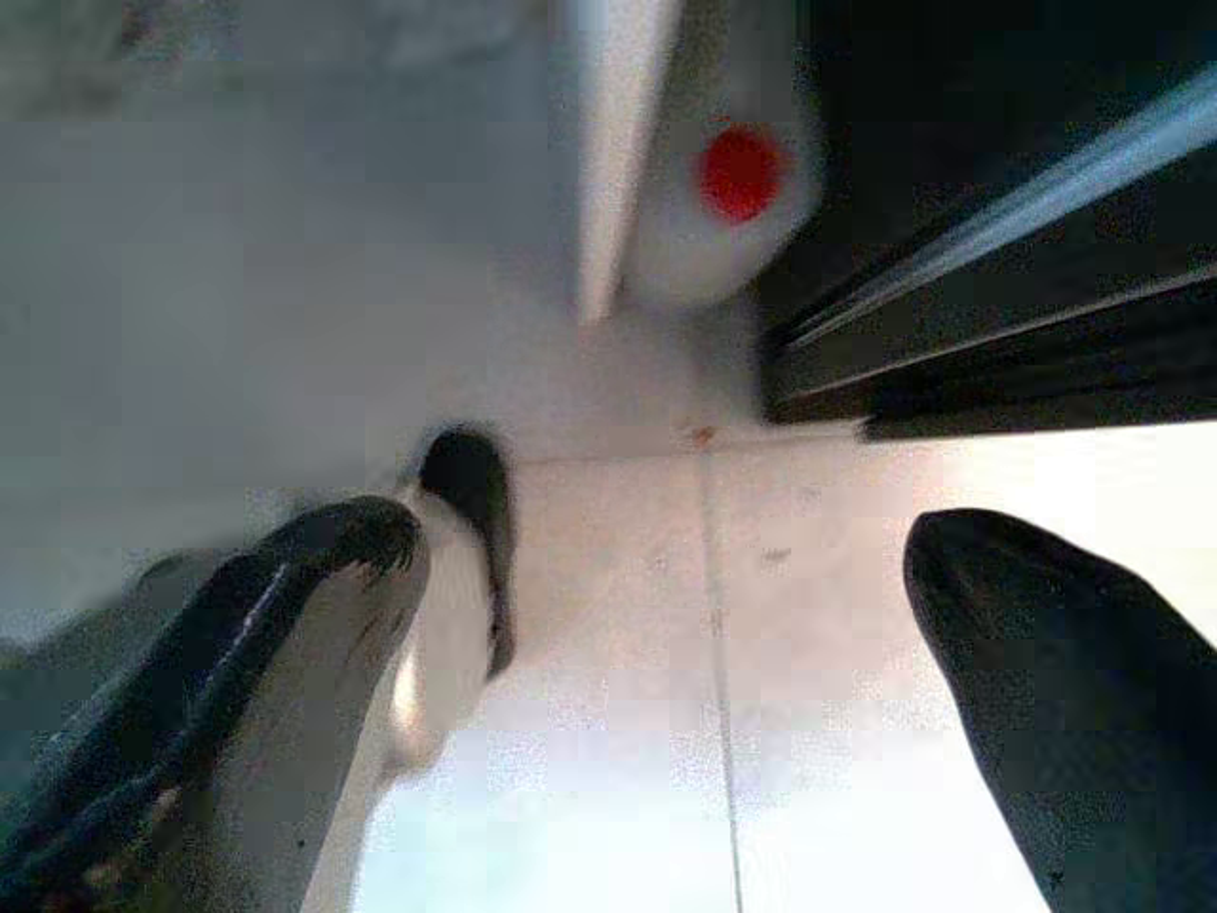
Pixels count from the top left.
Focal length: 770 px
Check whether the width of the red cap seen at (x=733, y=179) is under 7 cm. Yes.
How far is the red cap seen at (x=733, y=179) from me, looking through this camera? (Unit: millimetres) 380 mm.
